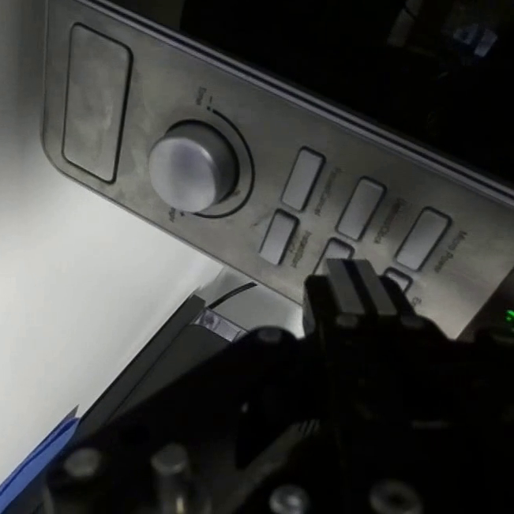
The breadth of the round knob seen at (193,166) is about 3 centimeters.
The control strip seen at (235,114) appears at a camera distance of 19 centimeters.
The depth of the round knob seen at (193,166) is 19 centimeters.
